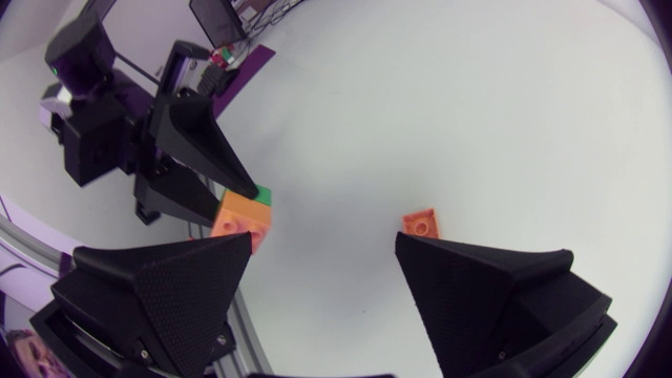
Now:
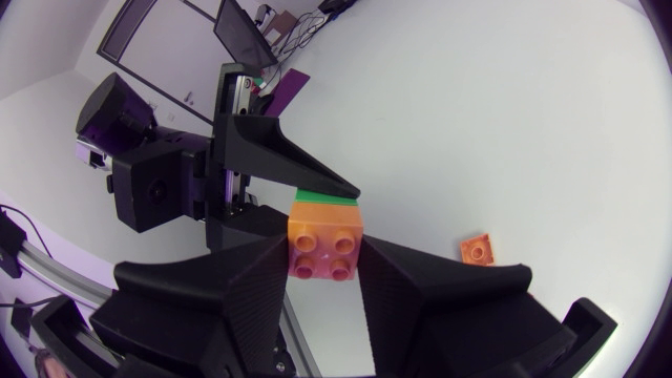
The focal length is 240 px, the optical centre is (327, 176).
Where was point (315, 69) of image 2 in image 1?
[285, 47]
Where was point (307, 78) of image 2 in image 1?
[272, 54]
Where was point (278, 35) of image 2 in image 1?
[254, 12]
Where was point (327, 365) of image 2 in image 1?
[268, 342]
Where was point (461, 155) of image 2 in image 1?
[412, 131]
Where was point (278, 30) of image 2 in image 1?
[254, 8]
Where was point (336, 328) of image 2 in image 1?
[277, 302]
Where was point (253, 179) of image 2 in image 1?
hidden
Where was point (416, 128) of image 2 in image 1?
[369, 103]
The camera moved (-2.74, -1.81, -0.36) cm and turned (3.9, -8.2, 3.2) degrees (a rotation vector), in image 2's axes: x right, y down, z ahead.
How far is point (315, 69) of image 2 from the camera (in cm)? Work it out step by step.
Same point in image 1: (285, 47)
Lens distortion: too large to triangulate
Depth by eye ~ 69.9 cm
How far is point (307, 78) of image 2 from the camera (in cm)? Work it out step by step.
Same point in image 1: (272, 54)
Lens distortion: too large to triangulate
Depth by eye ~ 71.4 cm
